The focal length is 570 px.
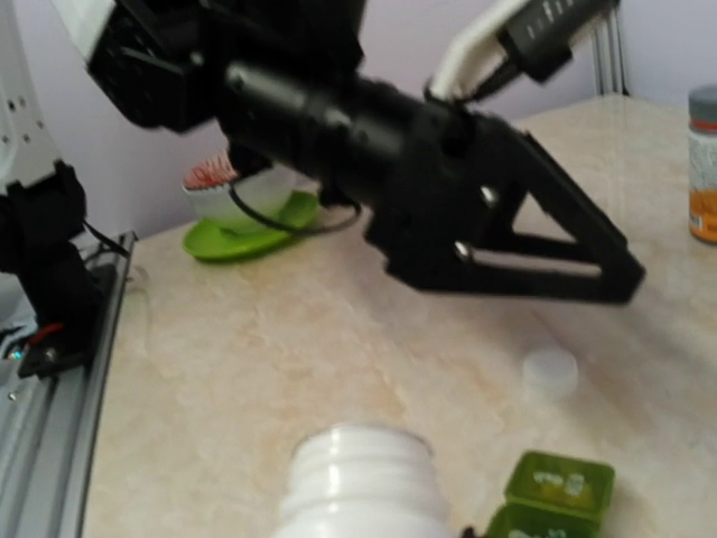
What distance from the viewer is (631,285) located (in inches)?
7.39

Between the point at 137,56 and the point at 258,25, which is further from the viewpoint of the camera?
the point at 137,56

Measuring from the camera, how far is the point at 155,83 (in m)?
0.267

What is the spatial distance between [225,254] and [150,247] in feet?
0.537

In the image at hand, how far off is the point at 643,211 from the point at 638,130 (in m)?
0.232

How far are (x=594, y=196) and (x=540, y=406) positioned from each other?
0.274m

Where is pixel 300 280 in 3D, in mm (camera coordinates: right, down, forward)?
(-44, 10, 482)

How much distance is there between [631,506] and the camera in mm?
218

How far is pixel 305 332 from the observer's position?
0.407 metres

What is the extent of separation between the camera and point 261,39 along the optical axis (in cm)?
24.4

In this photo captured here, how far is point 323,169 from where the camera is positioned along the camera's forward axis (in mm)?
257

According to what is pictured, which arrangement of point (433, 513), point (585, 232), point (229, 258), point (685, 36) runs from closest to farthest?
1. point (433, 513)
2. point (585, 232)
3. point (229, 258)
4. point (685, 36)

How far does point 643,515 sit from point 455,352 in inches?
6.05

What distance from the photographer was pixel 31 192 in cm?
43.5

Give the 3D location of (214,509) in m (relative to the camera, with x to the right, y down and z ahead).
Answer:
(-0.071, 0.122, 0.274)

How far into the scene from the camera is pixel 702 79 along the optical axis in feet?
2.153

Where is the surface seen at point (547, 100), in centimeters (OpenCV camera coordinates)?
(29.6, -25.7, 82.5)

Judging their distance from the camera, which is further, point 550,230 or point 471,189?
point 550,230

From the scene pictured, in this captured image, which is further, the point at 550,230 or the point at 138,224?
the point at 138,224

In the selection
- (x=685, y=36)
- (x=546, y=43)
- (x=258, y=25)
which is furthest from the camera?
(x=685, y=36)

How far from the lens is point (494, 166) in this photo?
0.607 feet

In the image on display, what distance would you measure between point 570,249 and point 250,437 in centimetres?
20.5

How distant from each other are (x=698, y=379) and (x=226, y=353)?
0.304 metres
